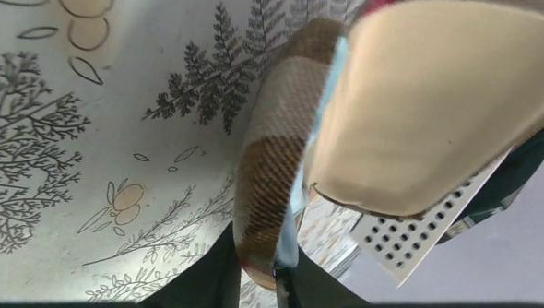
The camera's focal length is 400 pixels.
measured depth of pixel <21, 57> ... 6.9 cm
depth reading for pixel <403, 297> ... 70.4 cm
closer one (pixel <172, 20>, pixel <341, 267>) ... pixel <172, 20>
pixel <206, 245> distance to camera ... 17.8 cm
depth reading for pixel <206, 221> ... 16.2 cm
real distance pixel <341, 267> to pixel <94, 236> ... 61.1 cm
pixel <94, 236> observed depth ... 11.2 cm
